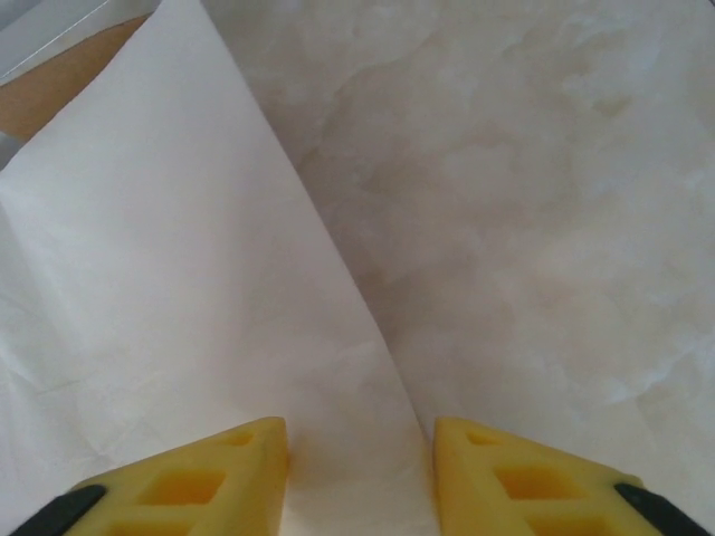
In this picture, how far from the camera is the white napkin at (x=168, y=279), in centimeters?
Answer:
13.3 cm
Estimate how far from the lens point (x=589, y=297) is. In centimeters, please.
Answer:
14.2 cm
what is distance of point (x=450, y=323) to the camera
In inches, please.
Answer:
5.8 in
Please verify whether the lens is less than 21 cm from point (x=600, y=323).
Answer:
yes
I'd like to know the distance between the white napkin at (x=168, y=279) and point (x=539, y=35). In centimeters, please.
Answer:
14.7 cm
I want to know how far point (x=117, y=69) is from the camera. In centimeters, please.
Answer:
12.3 cm
